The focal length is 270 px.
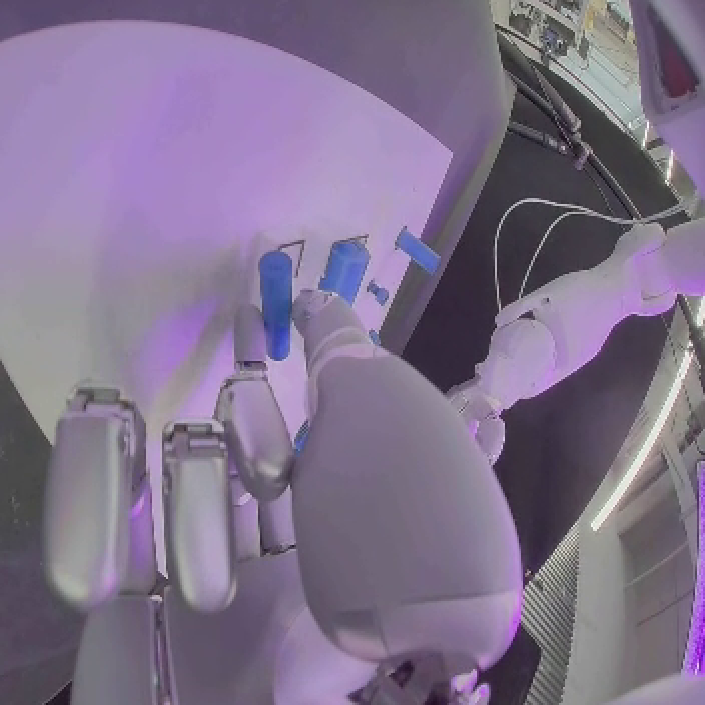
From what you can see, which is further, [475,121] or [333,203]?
[475,121]

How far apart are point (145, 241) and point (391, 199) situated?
0.189 metres

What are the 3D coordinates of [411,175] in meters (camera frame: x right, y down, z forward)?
(0.055, -0.125, 0.224)

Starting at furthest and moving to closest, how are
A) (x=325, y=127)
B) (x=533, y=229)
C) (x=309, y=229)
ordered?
(x=533, y=229) > (x=309, y=229) > (x=325, y=127)

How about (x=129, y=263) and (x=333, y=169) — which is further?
(x=333, y=169)

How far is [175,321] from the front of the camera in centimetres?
9.8

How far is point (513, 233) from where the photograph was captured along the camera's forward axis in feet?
2.088

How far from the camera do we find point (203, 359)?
12.3 cm

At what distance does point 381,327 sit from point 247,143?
35.6 cm

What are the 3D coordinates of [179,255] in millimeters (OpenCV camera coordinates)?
(-63, -31, 86)

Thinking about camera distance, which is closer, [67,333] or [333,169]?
[67,333]

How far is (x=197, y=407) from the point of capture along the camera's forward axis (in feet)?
0.449

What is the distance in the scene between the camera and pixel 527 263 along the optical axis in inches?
25.11

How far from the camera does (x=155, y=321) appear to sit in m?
0.088

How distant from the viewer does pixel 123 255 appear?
0.215 ft

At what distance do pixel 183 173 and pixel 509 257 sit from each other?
30.07 inches

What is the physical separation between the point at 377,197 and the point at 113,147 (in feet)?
0.570

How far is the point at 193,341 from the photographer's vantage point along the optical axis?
11.2 cm

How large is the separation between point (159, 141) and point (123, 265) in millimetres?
34

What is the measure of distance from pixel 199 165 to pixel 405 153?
0.558ft

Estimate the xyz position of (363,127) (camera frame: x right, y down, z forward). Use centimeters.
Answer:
(1.0, -10.4, 14.0)

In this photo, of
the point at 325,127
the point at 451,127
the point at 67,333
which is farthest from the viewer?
the point at 451,127

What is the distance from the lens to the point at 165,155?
0.208ft
